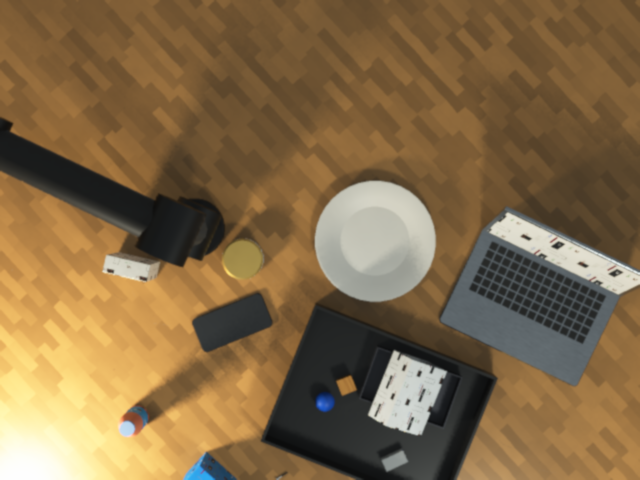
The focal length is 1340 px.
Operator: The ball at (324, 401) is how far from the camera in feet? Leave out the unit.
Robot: 9
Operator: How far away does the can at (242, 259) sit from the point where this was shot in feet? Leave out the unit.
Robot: 9
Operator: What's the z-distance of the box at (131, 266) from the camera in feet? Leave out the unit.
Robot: 9
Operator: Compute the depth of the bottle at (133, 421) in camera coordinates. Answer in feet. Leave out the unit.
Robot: 9
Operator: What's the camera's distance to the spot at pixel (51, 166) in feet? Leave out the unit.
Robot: 8
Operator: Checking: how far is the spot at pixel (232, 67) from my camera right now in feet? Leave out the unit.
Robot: 9
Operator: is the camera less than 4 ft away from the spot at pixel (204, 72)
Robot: No.
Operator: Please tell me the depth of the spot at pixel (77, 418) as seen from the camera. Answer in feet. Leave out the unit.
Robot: 9
